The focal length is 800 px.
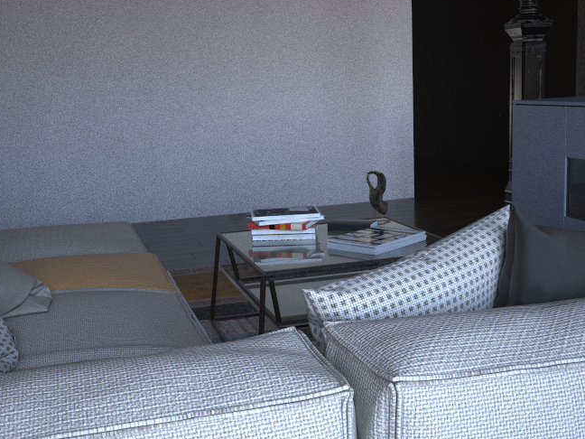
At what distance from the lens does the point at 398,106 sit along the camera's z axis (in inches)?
256

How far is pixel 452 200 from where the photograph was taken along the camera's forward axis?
21.2 ft

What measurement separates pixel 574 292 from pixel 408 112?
17.3ft

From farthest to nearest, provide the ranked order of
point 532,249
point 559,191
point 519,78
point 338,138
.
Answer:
point 338,138
point 519,78
point 559,191
point 532,249

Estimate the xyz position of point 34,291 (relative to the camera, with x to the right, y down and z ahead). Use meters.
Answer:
(-0.73, 0.20, 2.25)

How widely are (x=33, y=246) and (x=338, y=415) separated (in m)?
2.57

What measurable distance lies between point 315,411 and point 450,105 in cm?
850

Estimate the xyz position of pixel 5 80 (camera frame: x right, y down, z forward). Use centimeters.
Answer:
(-203, -98, 564)

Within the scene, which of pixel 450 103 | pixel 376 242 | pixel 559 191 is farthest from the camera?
pixel 450 103

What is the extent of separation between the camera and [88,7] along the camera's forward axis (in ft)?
18.8

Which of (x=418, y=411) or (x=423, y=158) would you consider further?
(x=423, y=158)

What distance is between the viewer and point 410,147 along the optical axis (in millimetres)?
6593

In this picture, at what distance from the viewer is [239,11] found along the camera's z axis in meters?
6.03

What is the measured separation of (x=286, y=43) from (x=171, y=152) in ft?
3.99

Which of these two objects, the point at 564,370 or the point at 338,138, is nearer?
the point at 564,370

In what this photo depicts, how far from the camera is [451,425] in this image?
1.02 m

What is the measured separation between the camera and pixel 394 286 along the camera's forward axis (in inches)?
51.7

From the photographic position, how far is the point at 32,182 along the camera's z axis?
5792mm

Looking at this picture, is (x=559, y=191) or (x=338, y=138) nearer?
(x=559, y=191)

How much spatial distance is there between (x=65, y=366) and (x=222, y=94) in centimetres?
517

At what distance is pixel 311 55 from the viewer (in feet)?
20.5

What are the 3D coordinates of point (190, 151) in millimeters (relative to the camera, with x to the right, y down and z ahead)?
(-780, -518, 6084)

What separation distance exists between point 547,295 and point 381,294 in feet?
1.00
